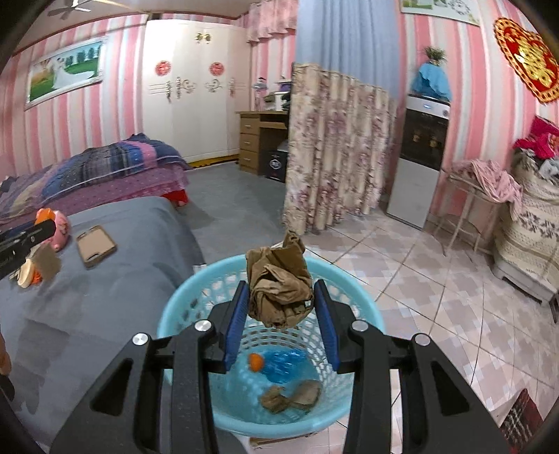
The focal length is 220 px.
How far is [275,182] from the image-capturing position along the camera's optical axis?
2210 millimetres

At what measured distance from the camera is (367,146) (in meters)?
1.23

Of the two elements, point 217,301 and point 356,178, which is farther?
point 356,178

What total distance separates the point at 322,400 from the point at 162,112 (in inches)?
113.41

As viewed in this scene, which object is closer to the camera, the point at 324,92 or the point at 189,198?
the point at 324,92

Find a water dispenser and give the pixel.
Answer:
(419, 157)

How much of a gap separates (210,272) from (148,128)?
261.1cm

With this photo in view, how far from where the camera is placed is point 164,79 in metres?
1.85

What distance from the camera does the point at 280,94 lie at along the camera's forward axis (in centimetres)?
209.6

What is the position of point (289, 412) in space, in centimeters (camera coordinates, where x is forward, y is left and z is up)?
(27.1, -1.7, -31.5)

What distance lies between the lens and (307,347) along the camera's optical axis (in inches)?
14.32

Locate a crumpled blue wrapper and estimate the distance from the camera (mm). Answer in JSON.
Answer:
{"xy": [285, 363], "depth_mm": 337}

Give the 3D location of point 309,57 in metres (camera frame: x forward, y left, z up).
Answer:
(0.756, -0.138, 0.794)

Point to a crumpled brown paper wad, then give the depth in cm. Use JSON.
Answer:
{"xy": [280, 284], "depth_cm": 10.9}

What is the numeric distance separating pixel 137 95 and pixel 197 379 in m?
3.39

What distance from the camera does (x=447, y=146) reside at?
128.4cm

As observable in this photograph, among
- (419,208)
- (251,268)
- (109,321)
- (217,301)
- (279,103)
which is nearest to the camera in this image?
(251,268)

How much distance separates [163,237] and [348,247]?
106.6cm

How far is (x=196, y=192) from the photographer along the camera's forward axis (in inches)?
76.08

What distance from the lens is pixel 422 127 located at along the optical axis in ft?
3.92
